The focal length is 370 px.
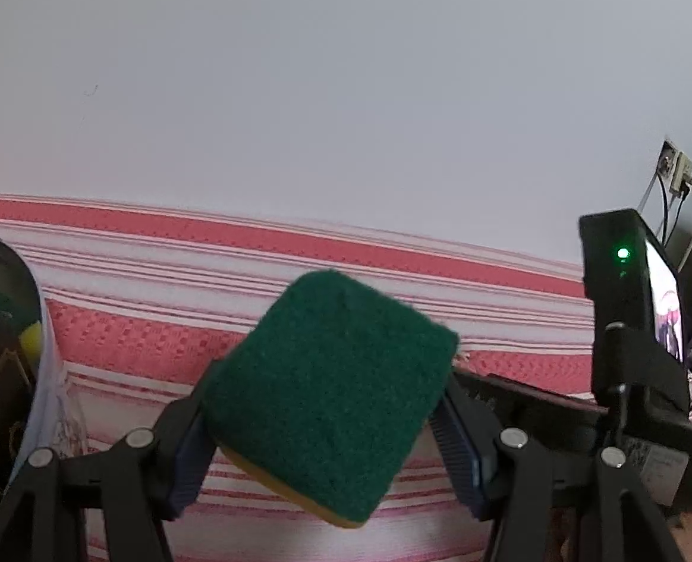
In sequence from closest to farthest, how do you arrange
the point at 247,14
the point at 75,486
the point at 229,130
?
the point at 75,486
the point at 247,14
the point at 229,130

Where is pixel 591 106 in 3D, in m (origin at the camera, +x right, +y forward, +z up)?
(0.366, 0.401, 0.251)

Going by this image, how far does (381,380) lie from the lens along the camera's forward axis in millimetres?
96

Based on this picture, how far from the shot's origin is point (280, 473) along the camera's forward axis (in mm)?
84

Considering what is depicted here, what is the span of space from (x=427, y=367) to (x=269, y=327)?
0.151 ft

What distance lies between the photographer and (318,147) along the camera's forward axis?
396mm

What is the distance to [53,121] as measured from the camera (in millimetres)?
301

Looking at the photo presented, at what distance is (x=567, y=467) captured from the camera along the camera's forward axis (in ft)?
0.233

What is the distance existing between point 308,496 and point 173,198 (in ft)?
1.321

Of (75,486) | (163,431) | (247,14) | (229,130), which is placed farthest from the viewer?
(229,130)

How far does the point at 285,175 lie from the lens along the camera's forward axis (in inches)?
16.09

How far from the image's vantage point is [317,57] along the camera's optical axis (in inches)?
13.01

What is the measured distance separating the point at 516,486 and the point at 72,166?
501 millimetres

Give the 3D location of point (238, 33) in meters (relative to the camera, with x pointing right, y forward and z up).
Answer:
(-0.108, 0.300, 0.254)

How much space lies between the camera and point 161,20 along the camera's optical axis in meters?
0.271

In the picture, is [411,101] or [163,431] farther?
[411,101]

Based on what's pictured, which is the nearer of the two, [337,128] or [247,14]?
[247,14]

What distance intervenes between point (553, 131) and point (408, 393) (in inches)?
19.19

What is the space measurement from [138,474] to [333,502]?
1.89 inches

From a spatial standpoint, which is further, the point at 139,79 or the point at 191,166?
the point at 191,166

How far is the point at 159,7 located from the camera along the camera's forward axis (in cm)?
26.1

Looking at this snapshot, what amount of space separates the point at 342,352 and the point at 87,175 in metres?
0.433

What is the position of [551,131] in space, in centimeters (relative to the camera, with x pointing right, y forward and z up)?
(29.0, 42.0, 20.5)
